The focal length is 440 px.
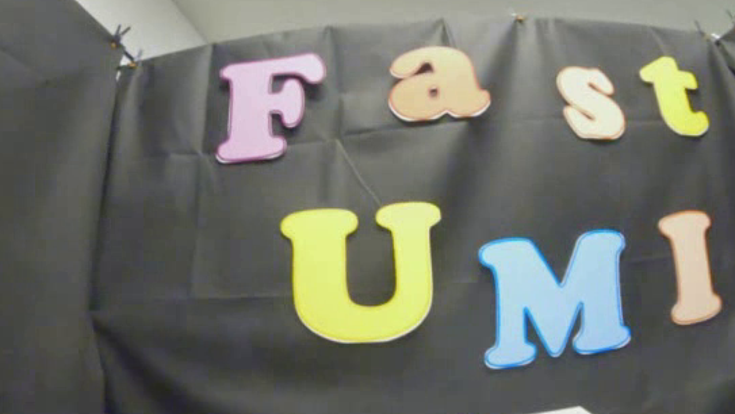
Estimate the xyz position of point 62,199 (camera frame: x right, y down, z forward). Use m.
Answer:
(-0.702, -0.033, 0.826)

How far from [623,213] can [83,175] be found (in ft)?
4.411

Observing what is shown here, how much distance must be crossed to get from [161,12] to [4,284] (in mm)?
2275

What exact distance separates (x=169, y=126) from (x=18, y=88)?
444mm

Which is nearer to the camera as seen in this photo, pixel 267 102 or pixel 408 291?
pixel 408 291

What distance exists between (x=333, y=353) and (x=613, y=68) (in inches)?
47.23

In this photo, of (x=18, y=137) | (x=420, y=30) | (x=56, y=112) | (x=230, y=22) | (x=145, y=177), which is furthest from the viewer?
(x=230, y=22)

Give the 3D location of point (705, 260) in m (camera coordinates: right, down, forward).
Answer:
(0.903, 0.137, 0.881)

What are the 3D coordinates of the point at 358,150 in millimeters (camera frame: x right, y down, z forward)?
(-22, -154, 1034)

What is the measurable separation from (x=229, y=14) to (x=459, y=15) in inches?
78.46

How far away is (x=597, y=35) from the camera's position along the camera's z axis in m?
1.156

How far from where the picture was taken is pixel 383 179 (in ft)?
3.297

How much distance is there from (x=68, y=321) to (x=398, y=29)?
1.239 meters

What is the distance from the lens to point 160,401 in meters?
0.829

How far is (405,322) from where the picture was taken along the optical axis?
0.879 metres

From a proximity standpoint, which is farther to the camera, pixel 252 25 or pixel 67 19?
pixel 252 25

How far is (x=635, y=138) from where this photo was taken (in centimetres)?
101.7

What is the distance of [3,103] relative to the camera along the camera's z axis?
0.655m

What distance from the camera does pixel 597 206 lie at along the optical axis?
96.2 cm

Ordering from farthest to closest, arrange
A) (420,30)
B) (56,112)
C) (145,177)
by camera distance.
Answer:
(420,30), (145,177), (56,112)

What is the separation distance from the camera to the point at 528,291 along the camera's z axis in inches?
35.64

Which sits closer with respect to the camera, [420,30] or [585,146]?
[585,146]

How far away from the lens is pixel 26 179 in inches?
28.32
